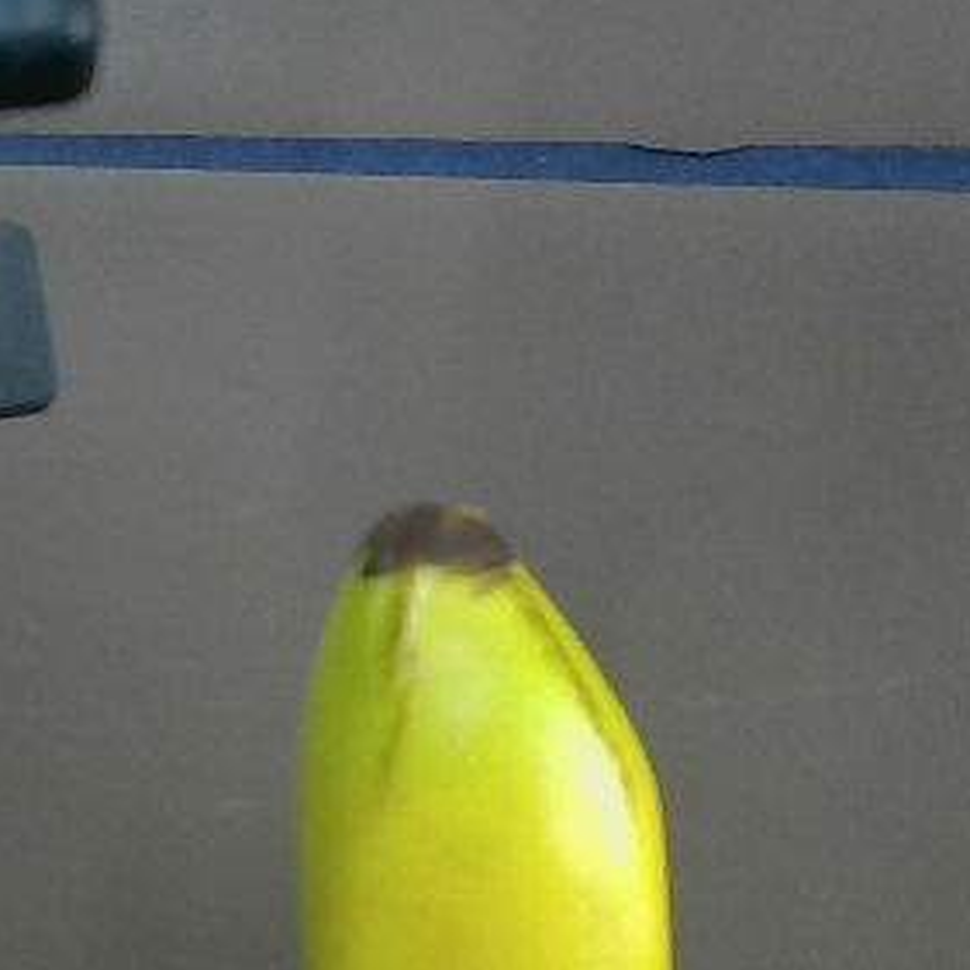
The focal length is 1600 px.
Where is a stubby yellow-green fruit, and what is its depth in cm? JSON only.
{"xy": [481, 806], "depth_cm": 11.1}
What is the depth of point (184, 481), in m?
0.42
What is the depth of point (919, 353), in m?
0.34
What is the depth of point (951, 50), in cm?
34.6
